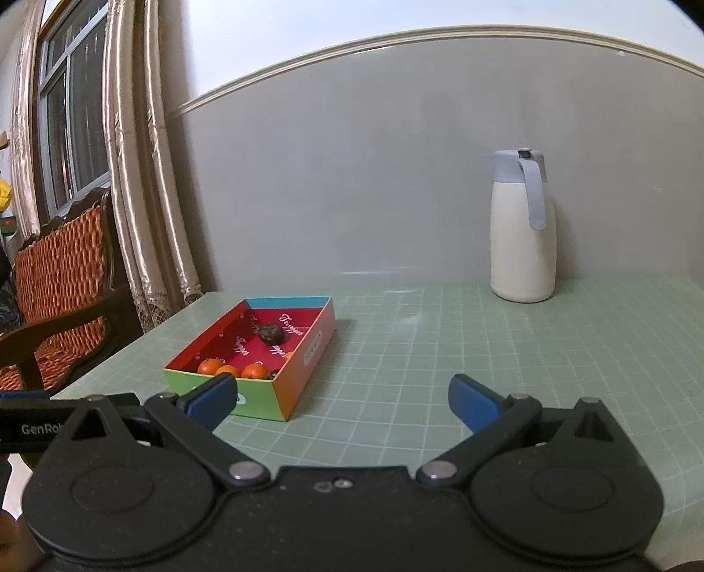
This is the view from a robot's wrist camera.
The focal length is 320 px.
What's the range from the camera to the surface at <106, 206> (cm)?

approximately 79 cm

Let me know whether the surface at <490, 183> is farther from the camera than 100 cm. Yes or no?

no

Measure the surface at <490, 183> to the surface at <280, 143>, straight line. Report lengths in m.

approximately 0.47 m

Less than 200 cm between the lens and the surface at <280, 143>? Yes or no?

yes

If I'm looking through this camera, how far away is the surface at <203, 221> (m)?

approximately 0.85 m

